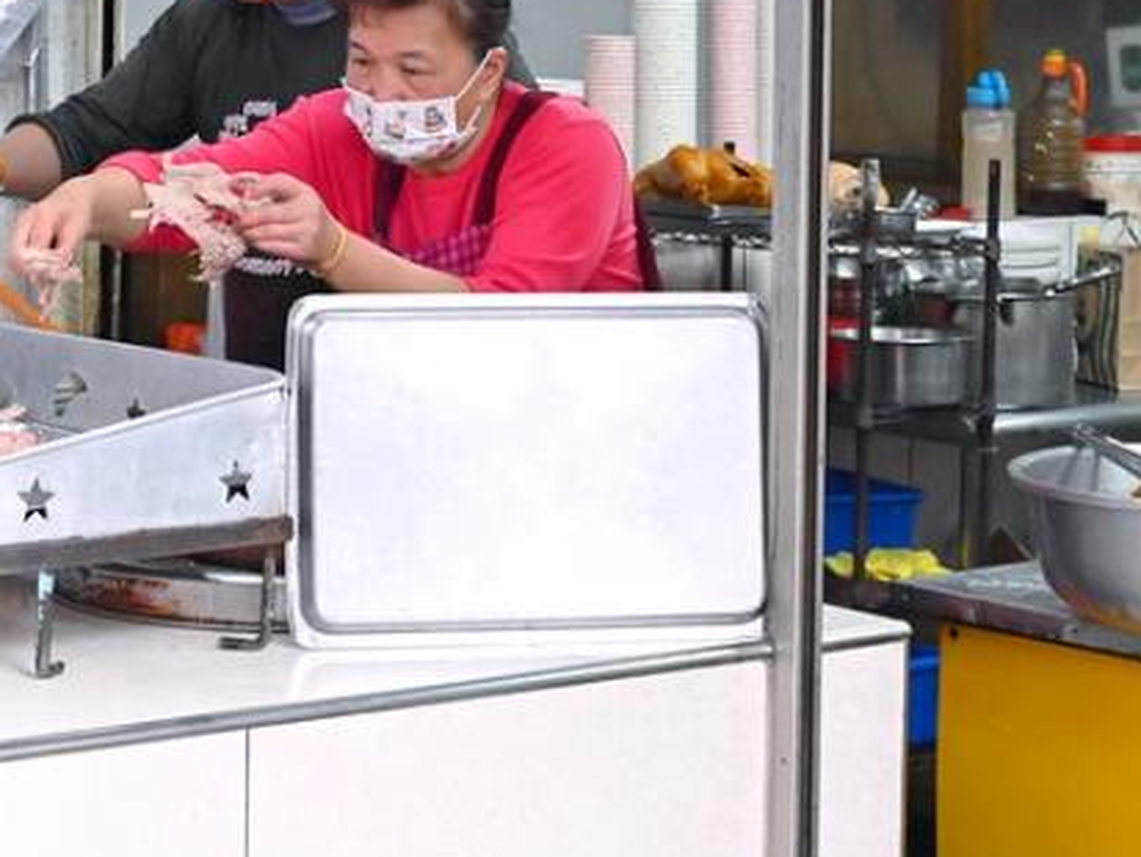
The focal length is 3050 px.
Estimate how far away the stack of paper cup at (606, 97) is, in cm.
705.9
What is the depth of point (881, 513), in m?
5.699
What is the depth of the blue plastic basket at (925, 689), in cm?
541.0
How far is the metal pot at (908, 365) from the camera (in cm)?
541.0
